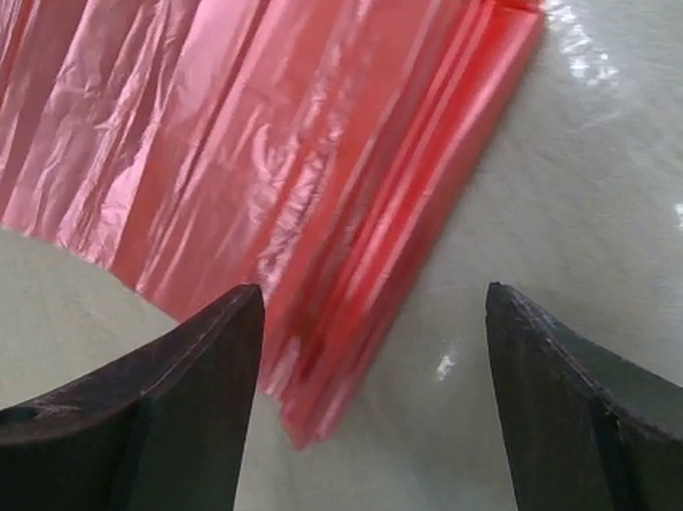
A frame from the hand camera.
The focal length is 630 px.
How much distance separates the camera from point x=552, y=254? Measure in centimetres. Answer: Close to 14.7 centimetres.
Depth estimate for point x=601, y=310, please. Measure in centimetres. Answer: Depth: 14.3 centimetres.
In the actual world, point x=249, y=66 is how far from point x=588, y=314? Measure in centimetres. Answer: approx 10.9 centimetres
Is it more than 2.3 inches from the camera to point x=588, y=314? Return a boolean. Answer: true
